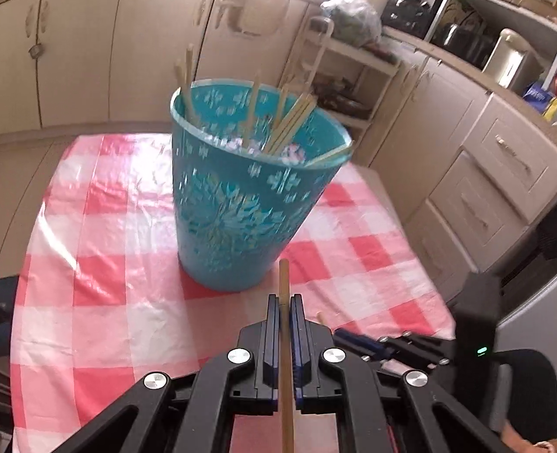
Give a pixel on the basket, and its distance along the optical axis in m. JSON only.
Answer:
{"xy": [247, 195], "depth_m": 0.153}

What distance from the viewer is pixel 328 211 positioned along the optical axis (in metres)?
0.379

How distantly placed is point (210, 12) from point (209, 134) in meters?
0.906

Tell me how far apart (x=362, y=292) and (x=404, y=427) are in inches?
9.94

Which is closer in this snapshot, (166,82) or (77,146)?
(77,146)

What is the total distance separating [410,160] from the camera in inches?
35.58

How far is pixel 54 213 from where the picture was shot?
227mm

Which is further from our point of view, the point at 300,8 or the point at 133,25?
the point at 300,8

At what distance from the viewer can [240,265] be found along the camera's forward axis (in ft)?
0.698

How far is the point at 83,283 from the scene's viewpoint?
19.7cm

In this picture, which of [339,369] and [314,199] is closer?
[339,369]

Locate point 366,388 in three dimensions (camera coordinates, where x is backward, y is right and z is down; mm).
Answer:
(-59, 23, 43)

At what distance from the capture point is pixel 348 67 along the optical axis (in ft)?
3.385

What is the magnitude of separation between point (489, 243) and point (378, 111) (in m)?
0.712

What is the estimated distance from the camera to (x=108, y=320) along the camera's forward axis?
0.610 ft

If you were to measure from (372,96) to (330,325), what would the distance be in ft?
3.590

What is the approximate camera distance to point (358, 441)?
0.136ft

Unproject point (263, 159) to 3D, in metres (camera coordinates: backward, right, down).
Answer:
(-0.134, -0.008, -0.034)
